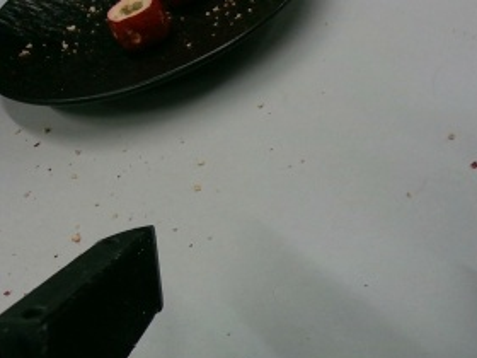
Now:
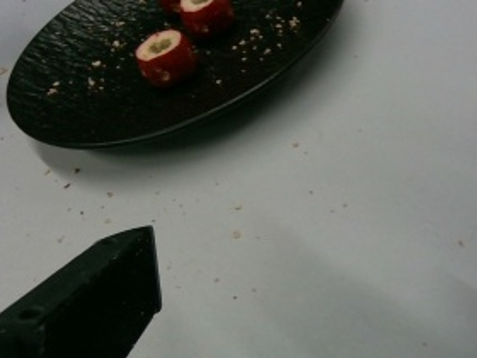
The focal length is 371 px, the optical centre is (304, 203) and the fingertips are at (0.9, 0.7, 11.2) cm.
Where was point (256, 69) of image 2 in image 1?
[226, 32]
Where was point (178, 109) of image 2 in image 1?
[146, 70]
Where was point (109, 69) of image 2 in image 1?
[84, 33]
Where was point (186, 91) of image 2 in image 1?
[157, 54]
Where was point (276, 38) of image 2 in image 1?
[248, 4]
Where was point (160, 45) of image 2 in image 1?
[132, 7]
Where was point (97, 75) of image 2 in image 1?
[72, 39]
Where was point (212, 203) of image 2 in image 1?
[177, 160]
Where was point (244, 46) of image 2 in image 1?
[217, 12]
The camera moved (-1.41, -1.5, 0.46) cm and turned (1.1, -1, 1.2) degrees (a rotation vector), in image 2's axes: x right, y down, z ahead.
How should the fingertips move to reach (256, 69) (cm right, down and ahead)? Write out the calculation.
Match in image 1: (226, 32)
Lens distortion: small
With the camera's turn undone = (226, 32) rotated by (-1.1, 1, -1.2) degrees = (230, 43)
Shift in x = 230 − 256 = -26 px
Pixels from centre = 230 − 304 = -74 px
Depth = (focal length × move right − pixels from centre × move ahead) / shift = (371 × (-1.41) − (-74) × 0.46) / (-26) = (-523.11 − (-34.04)) / (-26) = -489.07 / (-26) = 18.8 cm
Right of the camera = (x − centre x) × depth / focal length = (256 − 304) × 18.8 / 371 = -2.4 cm
Down from the camera = (y − centre y) × depth / focal length = (69 − 203) × 18.8 / 371 = -6.8 cm
From the fingertips = (right, down, depth) − fingertips = (-2.4, -6.8, 18.8) − (0.9, 0.7, 11.2) = (-3.3, -7.5, 7.6) cm
Would closing now pinch that exact spot? no
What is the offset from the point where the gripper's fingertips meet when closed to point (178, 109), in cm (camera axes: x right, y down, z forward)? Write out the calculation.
Match in image 1: (146, 70)
Lens distortion: small
With the camera's turn undone = (146, 70) rotated by (-1.1, 1, -1.2) degrees = (152, 82)
Shift in y = 82 − 109 = -27 px
Pixels from centre = 82 − 203 = -121 px
Depth = (focal length × move down − pixels from centre × move ahead) / shift = (371 × (-1.5) − (-121) × 0.46) / (-27) = (-556.5 − (-55.66)) / (-27) = -500.84 / (-27) = 18.5 cm
Right of the camera = (x − centre x) × depth / focal length = (178 − 304) × 18.5 / 371 = -6.3 cm
Down from the camera = (y − centre y) × depth / focal length = (109 − 203) × 18.5 / 371 = -4.7 cm
From the fingertips = (right, down, depth) − fingertips = (-6.3, -4.7, 18.5) − (0.9, 0.7, 11.2) = (-7.2, -5.4, 7.3) cm
Would closing now pinch that exact spot? no
